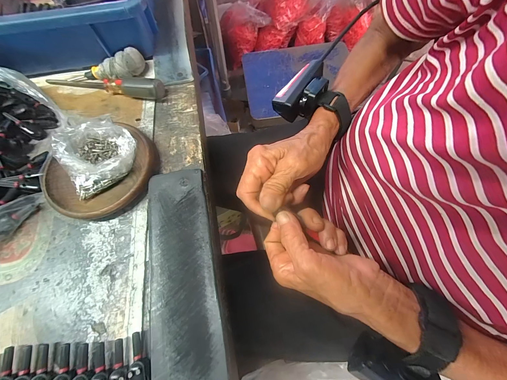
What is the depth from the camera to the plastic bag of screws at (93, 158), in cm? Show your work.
Edge pixels: (69, 115), (113, 185)
Physical size across the view ≈ 8.7 cm
Size in the image = √((113 − 69)² + (185 − 115)²) = 83 px
Focal length ≈ 230 px
Distance = focal length × physical size / size in the image = 230 × 8.7 / 83 = 24.1 cm
